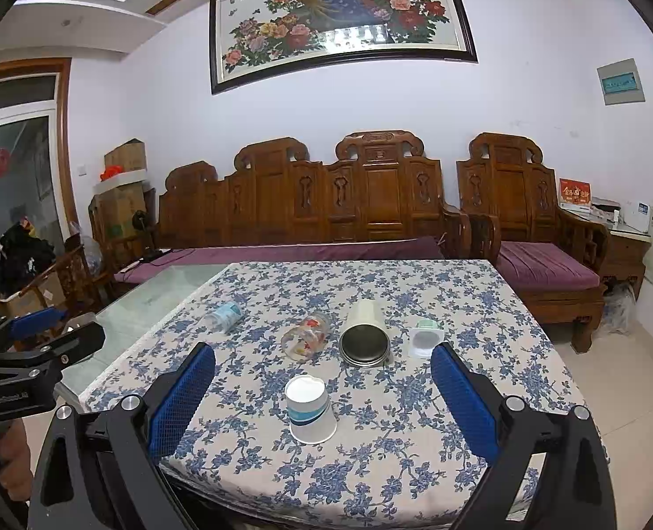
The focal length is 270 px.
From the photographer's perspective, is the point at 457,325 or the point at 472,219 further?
the point at 472,219

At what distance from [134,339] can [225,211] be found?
134.1 cm

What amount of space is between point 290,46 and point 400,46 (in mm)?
709

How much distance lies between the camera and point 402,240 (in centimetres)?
149.0

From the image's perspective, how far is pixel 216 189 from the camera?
177.7 cm

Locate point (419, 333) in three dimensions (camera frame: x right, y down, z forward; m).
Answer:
(0.167, 0.122, 0.457)

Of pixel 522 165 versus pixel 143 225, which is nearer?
pixel 522 165

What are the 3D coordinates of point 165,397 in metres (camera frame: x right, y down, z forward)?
(-0.054, 0.045, 0.072)

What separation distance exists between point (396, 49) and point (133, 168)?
218.1 cm

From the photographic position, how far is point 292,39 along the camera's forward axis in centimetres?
134.4

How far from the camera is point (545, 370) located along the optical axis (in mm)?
350

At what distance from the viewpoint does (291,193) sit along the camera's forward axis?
164.9cm

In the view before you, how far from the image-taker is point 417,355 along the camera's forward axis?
46.5 centimetres

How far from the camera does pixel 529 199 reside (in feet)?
4.168

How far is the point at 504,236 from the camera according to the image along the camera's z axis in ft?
4.438

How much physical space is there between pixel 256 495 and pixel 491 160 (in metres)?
1.768

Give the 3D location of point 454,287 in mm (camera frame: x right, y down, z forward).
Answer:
(359, 63, 700)

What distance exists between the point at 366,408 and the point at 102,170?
9.074ft

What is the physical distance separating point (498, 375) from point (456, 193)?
1.347m

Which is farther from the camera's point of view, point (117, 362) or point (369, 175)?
point (369, 175)

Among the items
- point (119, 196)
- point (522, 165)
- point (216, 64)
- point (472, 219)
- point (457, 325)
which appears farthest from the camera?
point (119, 196)

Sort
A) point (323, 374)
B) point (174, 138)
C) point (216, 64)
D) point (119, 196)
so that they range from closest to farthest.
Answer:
point (323, 374)
point (216, 64)
point (119, 196)
point (174, 138)

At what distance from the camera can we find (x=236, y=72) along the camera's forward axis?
1488 millimetres
